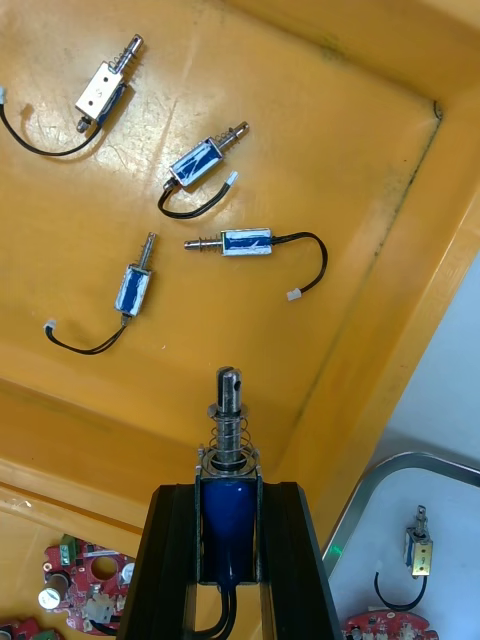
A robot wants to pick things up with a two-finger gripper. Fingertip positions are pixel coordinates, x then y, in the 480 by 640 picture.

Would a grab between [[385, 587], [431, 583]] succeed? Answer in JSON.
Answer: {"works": false, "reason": "misses"}

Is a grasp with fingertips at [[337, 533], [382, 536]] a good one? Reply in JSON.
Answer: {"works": false, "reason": "misses"}

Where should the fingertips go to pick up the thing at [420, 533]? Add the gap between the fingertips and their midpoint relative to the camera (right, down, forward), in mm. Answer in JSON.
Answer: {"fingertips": [[392, 533], [439, 533]], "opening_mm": 35, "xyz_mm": [139, 168, 292]}

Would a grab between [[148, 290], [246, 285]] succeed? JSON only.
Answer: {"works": false, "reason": "finger_hits_object"}

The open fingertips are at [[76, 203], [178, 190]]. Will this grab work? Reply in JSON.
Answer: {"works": false, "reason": "misses"}

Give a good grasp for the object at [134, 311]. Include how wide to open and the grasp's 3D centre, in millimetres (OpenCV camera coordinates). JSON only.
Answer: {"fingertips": [[109, 270], [165, 291]], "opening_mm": 38, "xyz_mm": [-59, -19, 251]}

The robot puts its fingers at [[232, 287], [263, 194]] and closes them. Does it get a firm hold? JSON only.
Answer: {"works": true}

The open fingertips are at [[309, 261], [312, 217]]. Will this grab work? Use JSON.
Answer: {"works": true}

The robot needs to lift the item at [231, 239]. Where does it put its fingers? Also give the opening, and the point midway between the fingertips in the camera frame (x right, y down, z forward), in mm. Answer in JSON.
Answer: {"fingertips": [[256, 270], [257, 210]], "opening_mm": 37, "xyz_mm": [17, -43, 246]}

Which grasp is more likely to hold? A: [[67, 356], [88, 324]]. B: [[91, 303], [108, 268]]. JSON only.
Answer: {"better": "A", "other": "misses"}

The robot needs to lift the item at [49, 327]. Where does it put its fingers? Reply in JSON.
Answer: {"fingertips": [[70, 361], [89, 325]]}

